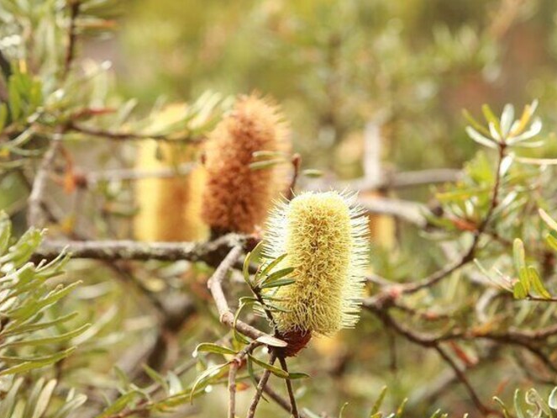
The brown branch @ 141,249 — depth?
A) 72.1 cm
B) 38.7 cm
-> A)
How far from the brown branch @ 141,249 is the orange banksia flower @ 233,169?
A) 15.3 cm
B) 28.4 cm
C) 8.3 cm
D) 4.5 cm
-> C)
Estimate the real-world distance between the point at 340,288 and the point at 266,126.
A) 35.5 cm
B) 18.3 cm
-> B)
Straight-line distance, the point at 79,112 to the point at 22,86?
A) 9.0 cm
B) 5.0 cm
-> A)
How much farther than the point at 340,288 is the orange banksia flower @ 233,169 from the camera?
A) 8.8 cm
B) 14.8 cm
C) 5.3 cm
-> B)
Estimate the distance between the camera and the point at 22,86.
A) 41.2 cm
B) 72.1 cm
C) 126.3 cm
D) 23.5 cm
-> B)
